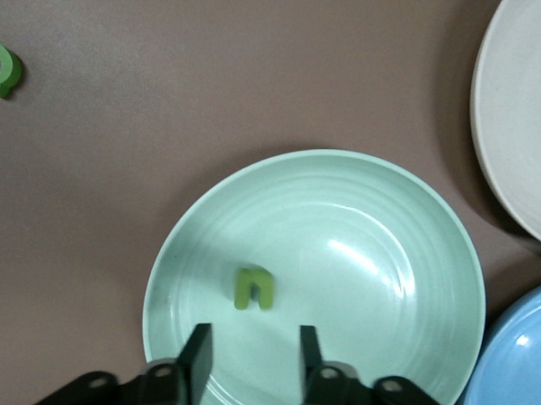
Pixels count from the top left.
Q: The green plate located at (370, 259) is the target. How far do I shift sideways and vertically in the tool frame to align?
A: right by 69 mm and up by 34 mm
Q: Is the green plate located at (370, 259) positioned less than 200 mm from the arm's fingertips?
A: yes
